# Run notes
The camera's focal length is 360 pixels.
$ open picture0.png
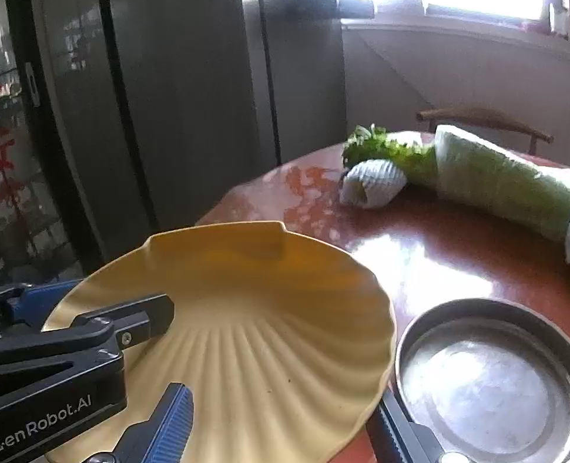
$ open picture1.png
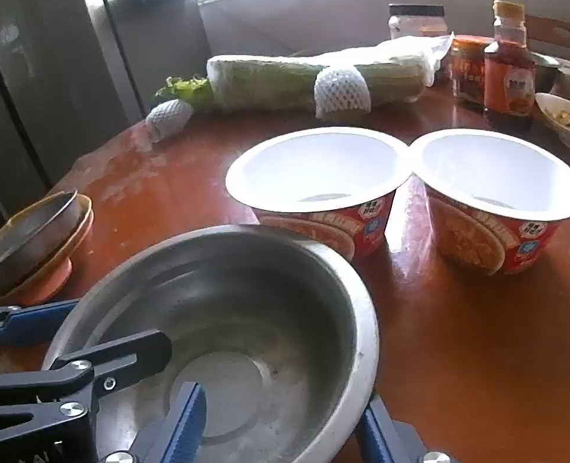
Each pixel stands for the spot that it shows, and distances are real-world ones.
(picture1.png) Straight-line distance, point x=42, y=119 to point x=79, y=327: forty-five inches.
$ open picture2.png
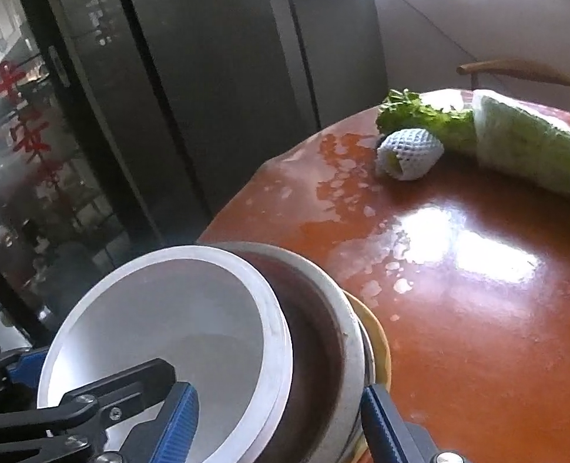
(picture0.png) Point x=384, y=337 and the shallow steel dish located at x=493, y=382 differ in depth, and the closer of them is point x=384, y=337.
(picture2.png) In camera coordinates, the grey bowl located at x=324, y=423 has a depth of four inches.
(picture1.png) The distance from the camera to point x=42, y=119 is thirty-eight inches.
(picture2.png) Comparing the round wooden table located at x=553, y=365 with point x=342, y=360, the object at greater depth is the round wooden table located at x=553, y=365.
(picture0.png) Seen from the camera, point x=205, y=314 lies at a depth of seven inches.
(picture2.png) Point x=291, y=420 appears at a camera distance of five inches.
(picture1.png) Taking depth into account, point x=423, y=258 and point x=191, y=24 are fifty-three inches apart.
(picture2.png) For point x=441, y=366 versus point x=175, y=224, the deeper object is point x=175, y=224.
